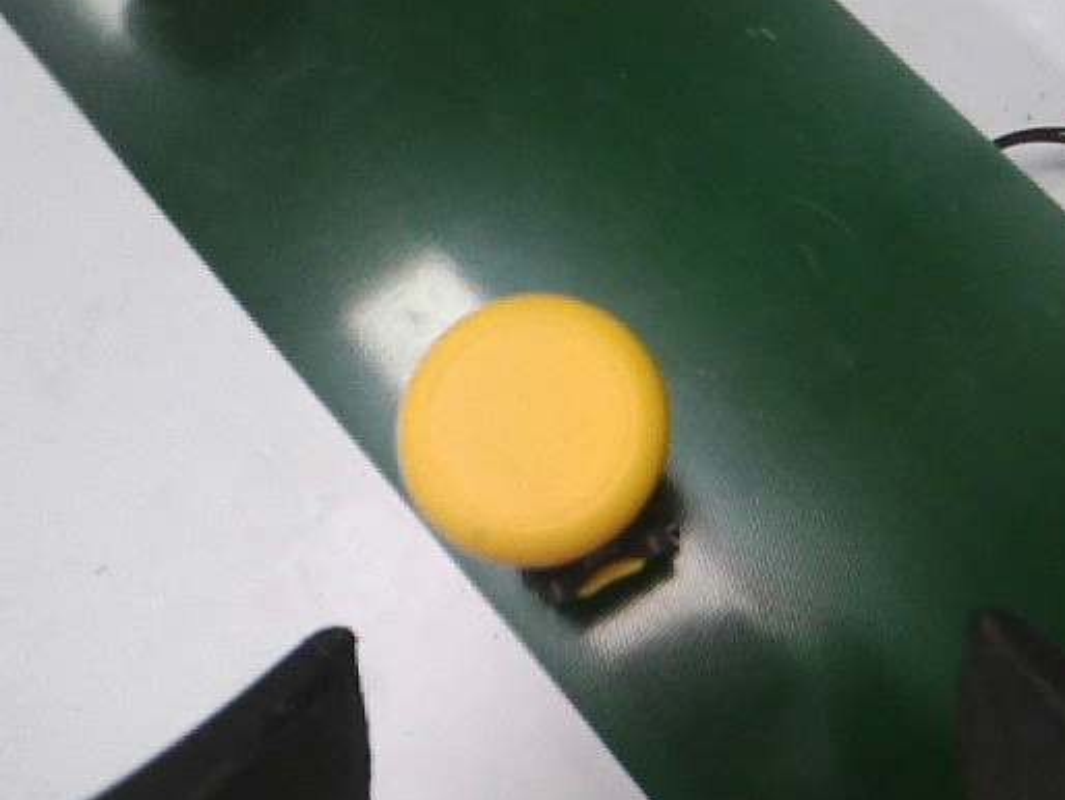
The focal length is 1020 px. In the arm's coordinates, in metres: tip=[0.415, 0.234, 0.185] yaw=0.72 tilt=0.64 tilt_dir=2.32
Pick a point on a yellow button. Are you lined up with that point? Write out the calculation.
Yellow button: pixel (531, 434)
Where the gripper would land if lowered straight down: (690, 707)
Error right in the image ~ -0.022 m
Error up in the image ~ 0.038 m
Image right, in the arm's axes = (cos(yaw), sin(yaw)) = (cos(0.72), sin(0.72)) = (0.752, 0.659)
Image up, in the arm's axes = (-sin(yaw), cos(yaw)) = (-0.659, 0.752)
Move = error right * image right + error up * image up = -0.022 * (0.752, 0.659) + 0.038 * (-0.659, 0.752) = (-0.042, 0.014) m
Target = tip + move = (0.415, 0.234) + (-0.042, 0.014) = (0.373, 0.248) m
Distance to move = sqrt((-0.042)**2 + 0.014**2) = 0.044 m
Lined up (within 0.02 m)? 0.044 >= 0.02, so no
